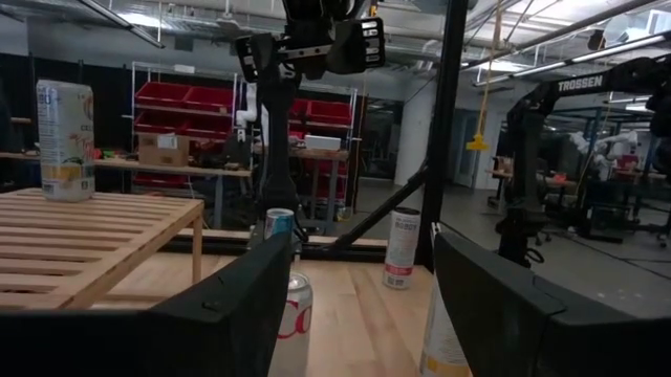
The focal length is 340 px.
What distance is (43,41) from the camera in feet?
14.181

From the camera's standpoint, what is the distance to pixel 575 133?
4203 millimetres

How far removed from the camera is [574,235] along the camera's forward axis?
4262 millimetres

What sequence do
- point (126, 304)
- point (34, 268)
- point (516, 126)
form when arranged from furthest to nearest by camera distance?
point (516, 126) → point (126, 304) → point (34, 268)

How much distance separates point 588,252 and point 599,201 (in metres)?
0.614

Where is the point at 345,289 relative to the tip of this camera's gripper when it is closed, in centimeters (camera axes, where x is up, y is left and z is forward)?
(-16.9, -0.5, 54.1)

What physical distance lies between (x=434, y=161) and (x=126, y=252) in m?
0.641

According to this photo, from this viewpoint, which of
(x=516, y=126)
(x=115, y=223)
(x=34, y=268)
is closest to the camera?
(x=34, y=268)

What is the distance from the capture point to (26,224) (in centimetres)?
34.9

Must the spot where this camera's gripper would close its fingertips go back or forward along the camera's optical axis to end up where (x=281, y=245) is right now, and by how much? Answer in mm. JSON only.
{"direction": "back", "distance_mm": 18}

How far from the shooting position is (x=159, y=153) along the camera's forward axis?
277.2 centimetres

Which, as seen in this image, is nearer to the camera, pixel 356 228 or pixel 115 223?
pixel 115 223

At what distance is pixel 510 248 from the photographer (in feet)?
2.834

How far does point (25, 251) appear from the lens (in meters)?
0.286

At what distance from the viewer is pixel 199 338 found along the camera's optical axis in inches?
1.88

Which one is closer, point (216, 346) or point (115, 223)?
point (216, 346)

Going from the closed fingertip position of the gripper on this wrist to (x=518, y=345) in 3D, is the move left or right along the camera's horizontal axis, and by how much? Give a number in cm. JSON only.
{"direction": "right", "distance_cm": 2.6}

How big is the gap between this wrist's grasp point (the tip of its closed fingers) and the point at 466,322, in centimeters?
3.5

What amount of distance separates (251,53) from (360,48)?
140 millimetres

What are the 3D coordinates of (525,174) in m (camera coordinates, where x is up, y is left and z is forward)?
(0.043, -0.468, 0.840)

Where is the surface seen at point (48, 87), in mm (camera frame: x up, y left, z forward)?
(128, 356, 413)

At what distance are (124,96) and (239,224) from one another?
6.984ft

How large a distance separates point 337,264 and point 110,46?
17.324 feet

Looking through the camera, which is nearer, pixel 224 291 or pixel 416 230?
pixel 224 291

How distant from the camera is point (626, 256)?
389.1cm

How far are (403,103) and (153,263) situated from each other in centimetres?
501.0

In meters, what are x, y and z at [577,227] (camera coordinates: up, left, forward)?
(-0.443, -2.939, 4.128)
